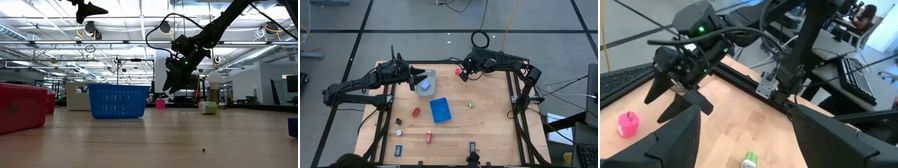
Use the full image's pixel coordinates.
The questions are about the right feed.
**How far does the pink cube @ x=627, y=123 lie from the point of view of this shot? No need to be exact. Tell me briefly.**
Estimated at 0.42 meters.

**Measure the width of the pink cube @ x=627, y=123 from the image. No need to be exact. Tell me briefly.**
About 0.04 meters, judging by the image.

